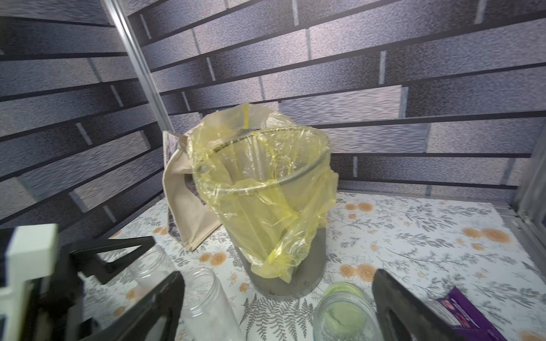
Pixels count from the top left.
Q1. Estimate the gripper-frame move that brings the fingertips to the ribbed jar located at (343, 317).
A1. right 0.085 m / down 0.174 m / forward 0.078 m

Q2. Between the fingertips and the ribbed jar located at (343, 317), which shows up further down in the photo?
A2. the ribbed jar located at (343, 317)

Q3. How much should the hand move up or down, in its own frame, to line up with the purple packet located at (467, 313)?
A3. down 0.219 m

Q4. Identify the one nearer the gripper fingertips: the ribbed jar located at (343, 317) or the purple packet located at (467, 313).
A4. the ribbed jar

